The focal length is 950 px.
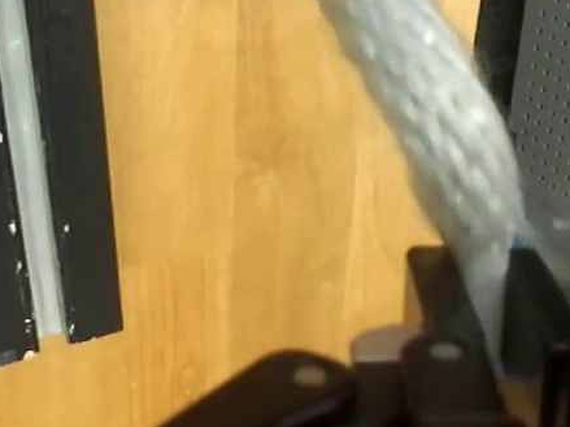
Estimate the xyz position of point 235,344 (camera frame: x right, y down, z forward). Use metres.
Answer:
(-0.030, 0.080, 0.581)

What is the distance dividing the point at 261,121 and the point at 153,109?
0.202 ft

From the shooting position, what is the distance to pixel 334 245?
0.576m

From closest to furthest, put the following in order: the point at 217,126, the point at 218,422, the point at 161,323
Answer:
the point at 218,422 → the point at 217,126 → the point at 161,323

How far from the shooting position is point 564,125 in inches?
49.73

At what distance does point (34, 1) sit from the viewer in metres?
0.372

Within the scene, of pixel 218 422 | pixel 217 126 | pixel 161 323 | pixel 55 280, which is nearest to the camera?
pixel 218 422

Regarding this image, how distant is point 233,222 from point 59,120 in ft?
0.517

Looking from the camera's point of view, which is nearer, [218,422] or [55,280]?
[218,422]

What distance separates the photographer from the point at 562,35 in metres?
1.231

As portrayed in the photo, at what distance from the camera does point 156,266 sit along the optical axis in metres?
0.527

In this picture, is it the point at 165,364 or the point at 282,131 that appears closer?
the point at 282,131

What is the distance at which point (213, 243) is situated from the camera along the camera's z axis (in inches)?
21.14

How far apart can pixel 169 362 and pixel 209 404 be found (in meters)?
0.460

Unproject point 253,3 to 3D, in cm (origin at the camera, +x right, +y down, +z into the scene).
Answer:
(-1.5, -10.5, 47.5)

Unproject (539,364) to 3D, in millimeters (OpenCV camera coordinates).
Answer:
(37, 22, 138)

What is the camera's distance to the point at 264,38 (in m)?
0.488

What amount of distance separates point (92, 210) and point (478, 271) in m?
0.300

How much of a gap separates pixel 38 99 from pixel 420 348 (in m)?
0.297

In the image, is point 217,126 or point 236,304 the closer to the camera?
point 217,126

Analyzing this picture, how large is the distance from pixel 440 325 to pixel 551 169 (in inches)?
47.91

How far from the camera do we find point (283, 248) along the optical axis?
560mm

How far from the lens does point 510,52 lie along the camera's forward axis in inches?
55.13
